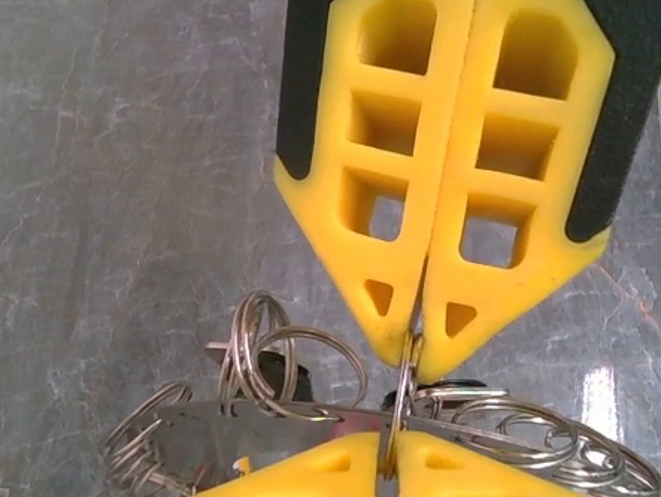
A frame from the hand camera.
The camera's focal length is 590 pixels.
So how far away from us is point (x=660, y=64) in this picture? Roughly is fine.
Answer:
74 millimetres
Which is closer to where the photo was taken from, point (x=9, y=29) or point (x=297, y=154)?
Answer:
point (x=297, y=154)
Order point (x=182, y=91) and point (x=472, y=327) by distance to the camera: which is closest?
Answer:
point (x=472, y=327)
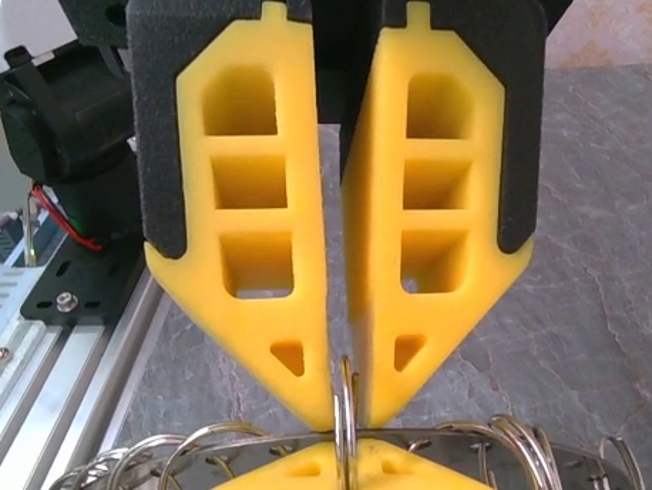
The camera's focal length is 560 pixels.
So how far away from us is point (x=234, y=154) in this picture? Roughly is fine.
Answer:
82 millimetres
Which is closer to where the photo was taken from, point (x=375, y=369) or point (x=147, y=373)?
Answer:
point (x=375, y=369)
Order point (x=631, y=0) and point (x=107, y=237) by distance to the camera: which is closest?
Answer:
point (x=107, y=237)
